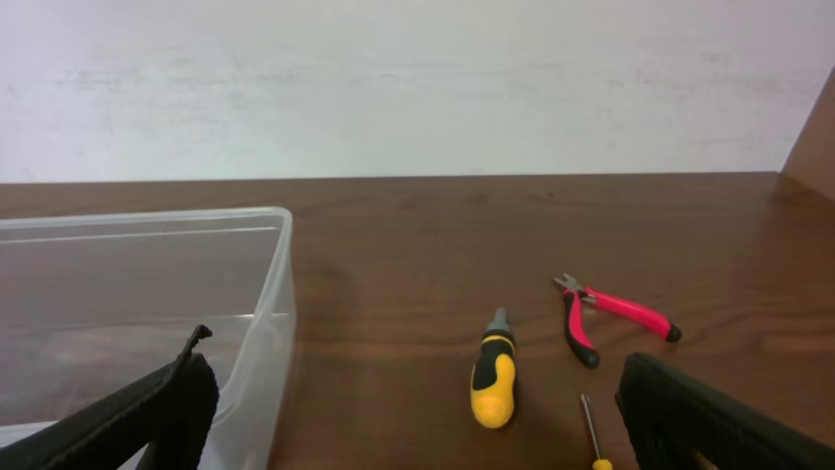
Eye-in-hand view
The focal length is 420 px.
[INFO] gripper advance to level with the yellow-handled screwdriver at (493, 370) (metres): 0.140
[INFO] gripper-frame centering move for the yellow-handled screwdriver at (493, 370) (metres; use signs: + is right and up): (0.051, -0.123)
